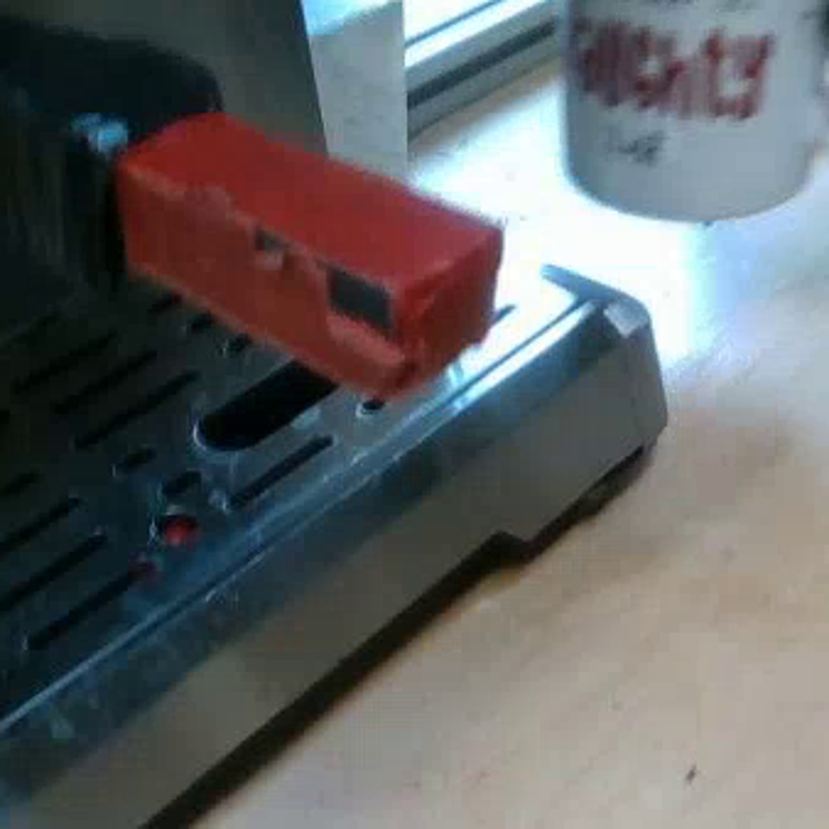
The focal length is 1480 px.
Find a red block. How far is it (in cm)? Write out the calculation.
Pixel: (307, 241)
Opposite edges: (115, 174), (487, 335)
Size in the image = √((487 − 115)² + (335 − 174)²) = 405 px
Real size ≈ 5.0 cm
Distance from the camera = focal length × real size ÷ size in the image = 1480 × 5.0 ÷ 405 = 18.3 cm
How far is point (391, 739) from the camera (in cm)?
36.9
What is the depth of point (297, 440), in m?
0.37
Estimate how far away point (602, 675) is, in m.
0.38
